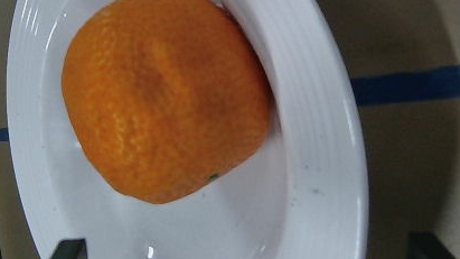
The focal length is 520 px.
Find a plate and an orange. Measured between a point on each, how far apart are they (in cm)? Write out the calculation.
Plate: at (261, 249), depth ≈ 19.8 cm
Orange: at (163, 82), depth ≈ 16.1 cm
Offset across the image ≈ 7.3 cm
Depth offset = 19.8 − 16.1 = 3.7 cm
Straight-line distance = √(offset across the image² + depth offset²) = √(7.3² + 3.7²) = 8.2 cm
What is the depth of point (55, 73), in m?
0.279
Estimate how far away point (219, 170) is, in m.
0.174
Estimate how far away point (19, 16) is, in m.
0.281
